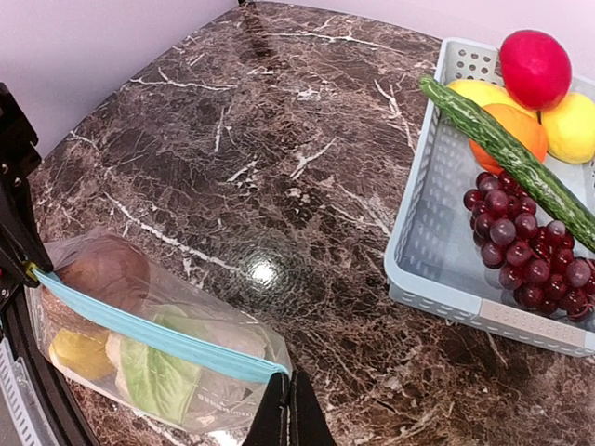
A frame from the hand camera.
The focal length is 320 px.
(1) Find the distance between the cucumber seen at (502, 153) and the camera. Use inches.
Solution: About 8.3 in.
(2) Find the distance between the zipper seen at (149, 334) and the red fruit seen at (535, 65). Use inches.
Solution: About 13.3 in.
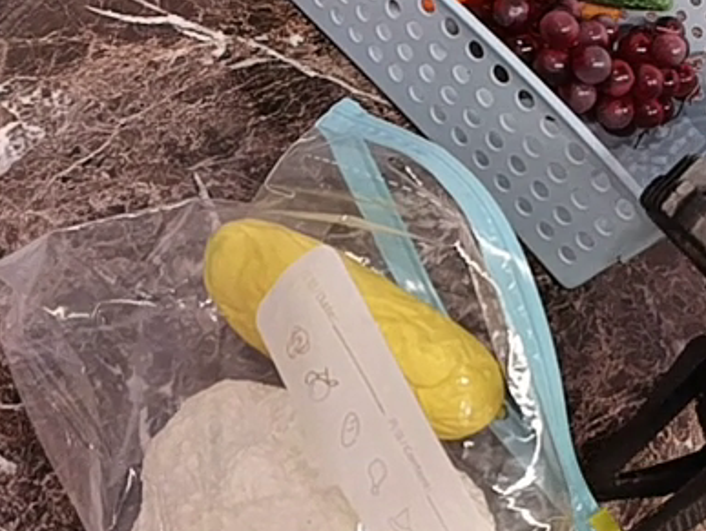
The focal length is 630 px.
(3) Find the distance between point (345, 482) and the camera. Use inches.
Solution: About 6.5 in.
(4) Find the distance between point (540, 261) and point (101, 46). Use inches.
Solution: About 9.6 in.
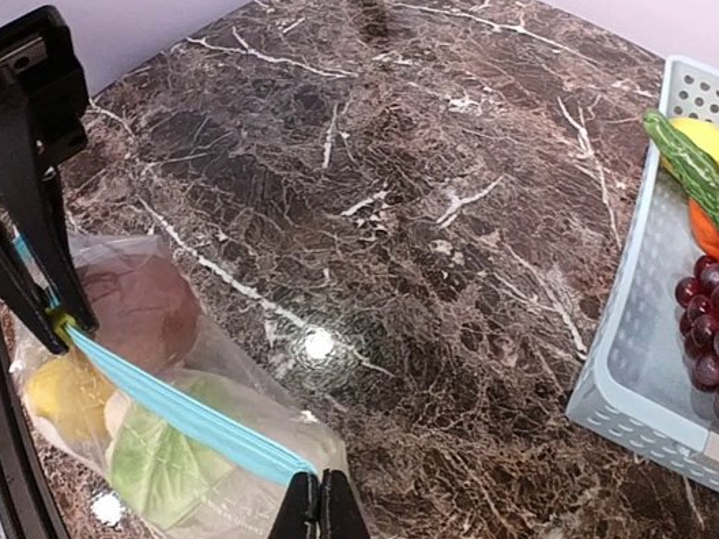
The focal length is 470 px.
(5) Find the distance between the yellow toy banana seen at (61, 392) and the camera. Use inches.
Solution: About 5.4 in.
(6) Find the distance between the yellow toy banana seen at (61, 392) and point (666, 467). Use inches.
Solution: About 12.1 in.
